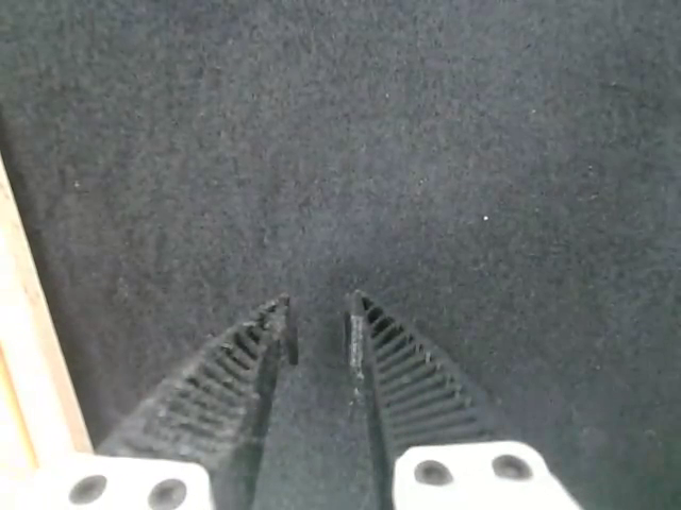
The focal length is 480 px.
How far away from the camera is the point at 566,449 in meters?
0.14

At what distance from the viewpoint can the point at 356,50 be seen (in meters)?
0.14

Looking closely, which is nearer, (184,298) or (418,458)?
(418,458)

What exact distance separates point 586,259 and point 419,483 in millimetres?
96

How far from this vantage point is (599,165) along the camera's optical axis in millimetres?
142

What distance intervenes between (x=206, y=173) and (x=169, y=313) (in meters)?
0.04

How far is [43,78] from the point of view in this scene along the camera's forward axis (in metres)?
0.14

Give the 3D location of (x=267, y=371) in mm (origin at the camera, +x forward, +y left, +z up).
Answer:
(105, 19, -25)

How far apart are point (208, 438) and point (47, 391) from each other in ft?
0.27

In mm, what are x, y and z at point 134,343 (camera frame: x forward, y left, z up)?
(140, 64, -26)

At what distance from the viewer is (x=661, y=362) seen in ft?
0.47

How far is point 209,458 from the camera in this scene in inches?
3.08

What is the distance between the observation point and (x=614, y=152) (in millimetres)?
142

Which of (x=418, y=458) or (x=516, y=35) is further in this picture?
(x=516, y=35)

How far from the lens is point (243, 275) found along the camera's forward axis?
0.14m

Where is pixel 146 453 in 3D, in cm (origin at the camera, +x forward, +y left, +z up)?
(7.9, 3.4, -3.2)

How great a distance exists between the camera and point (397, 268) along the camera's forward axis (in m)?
0.14

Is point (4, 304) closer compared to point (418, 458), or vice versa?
point (418, 458)

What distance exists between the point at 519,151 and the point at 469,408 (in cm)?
8.3

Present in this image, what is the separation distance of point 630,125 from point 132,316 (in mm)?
156

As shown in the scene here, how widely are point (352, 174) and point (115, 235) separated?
0.233 ft
